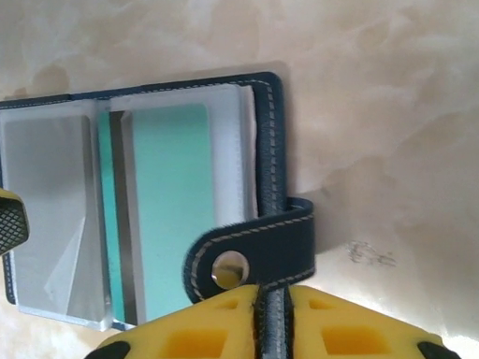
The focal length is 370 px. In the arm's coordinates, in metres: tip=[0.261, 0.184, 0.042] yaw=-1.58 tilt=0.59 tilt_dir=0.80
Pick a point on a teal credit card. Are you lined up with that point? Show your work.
Teal credit card: pixel (174, 207)
Spot straight below the gripper: (294, 284)
Gap right in the image ≈ -0.049 m
Gap up in the image ≈ 0.019 m
Image right, in the arm's axes = (cos(yaw), sin(yaw)) = (cos(-1.58), sin(-1.58)) = (-0.009, -1.000)
Image up, in the arm's axes = (-sin(yaw), cos(yaw)) = (1.000, -0.009)
Move = gap right × image right + gap up × image up = -0.049 × (-0.009, -1.000) + 0.019 × (1.000, -0.009) = (0.019, 0.049) m
Target = tip + move = (0.261, 0.184) + (0.019, 0.049) = (0.280, 0.233) m
Distance to move = √(0.019² + 0.049²) = 0.053 m
Lined up (within 0.02 m)? 0.053 ≥ 0.02, so no
